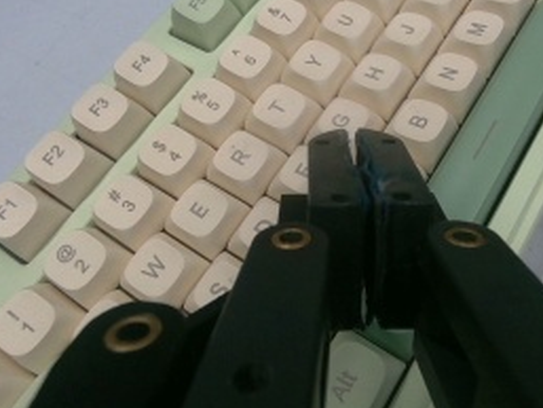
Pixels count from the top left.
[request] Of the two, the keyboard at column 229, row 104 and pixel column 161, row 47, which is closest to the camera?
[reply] keyboard at column 229, row 104
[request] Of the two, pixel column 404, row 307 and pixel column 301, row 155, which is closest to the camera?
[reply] pixel column 404, row 307
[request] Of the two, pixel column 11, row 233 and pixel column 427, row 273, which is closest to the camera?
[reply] pixel column 427, row 273
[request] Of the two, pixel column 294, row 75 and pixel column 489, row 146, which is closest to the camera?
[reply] pixel column 489, row 146
